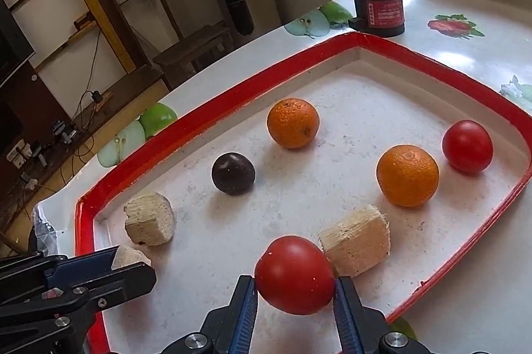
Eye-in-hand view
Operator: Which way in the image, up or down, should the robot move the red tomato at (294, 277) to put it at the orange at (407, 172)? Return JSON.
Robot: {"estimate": "up"}
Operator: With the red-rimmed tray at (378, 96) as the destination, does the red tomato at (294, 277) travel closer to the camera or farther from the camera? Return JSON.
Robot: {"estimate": "farther"}
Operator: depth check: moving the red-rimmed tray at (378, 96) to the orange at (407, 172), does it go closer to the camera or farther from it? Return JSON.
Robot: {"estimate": "closer"}
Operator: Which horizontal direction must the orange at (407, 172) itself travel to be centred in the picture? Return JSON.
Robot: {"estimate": "left"}
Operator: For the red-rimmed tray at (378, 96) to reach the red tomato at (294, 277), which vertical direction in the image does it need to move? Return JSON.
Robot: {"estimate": "down"}
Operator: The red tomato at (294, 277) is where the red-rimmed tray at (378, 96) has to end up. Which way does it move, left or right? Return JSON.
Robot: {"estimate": "left"}
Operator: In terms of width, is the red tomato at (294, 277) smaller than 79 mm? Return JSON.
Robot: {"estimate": true}
